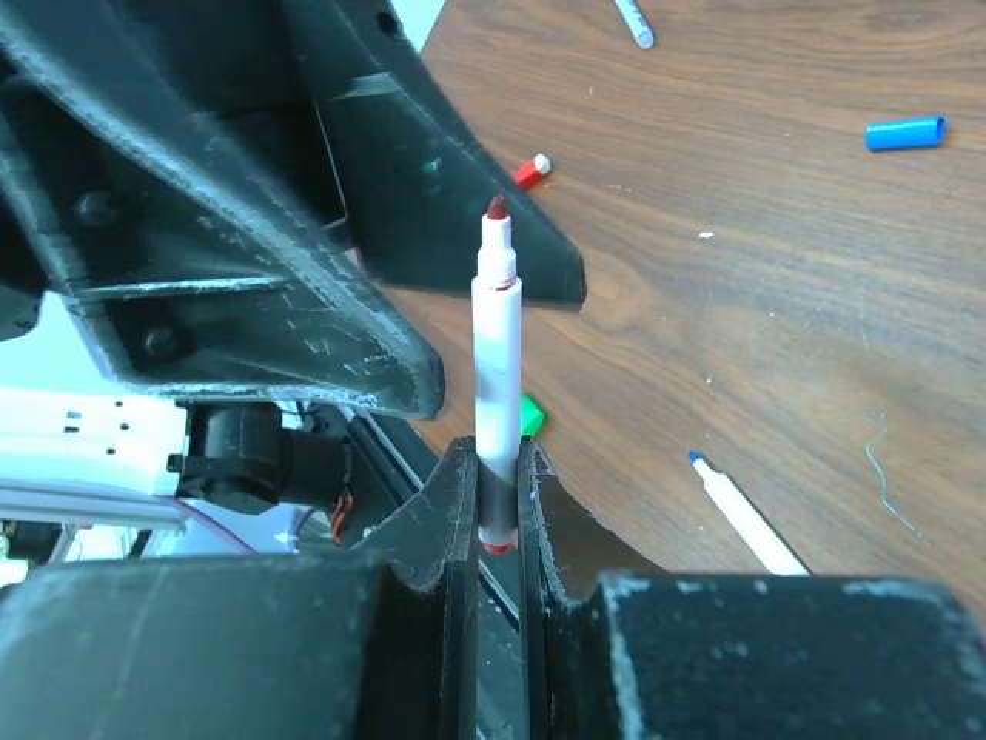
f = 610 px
The white blue-tipped pen near [727, 497] is where the red-tipped white pen near [495, 284] has to end up. Which way does it move, left or right?
=> Right
The green cap near [535, 415] stays put; if you carried the blue cap near [915, 131] there, would you move it right or left across the image?
=> Left
Thinking about the green cap near [535, 415], would the red-tipped white pen near [495, 284] need to go farther away from the camera or closer to the camera to end up in the same spot?
=> Farther
If the white blue-tipped pen near [727, 497] were pushed to the red-tipped white pen near [495, 284], would it move closer to the viewer or farther from the viewer?
=> Closer
